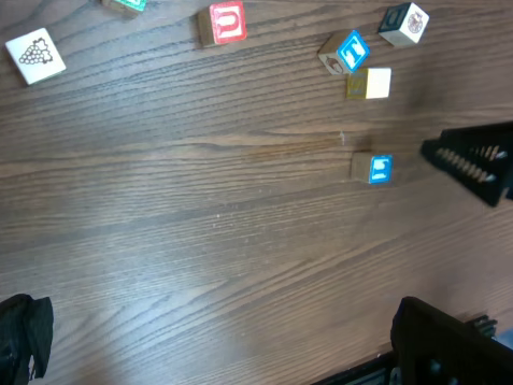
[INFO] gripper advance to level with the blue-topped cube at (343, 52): 29.2 centimetres
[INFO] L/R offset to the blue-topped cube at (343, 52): 13.3 centimetres right
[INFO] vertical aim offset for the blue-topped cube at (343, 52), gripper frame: 4.6 centimetres up
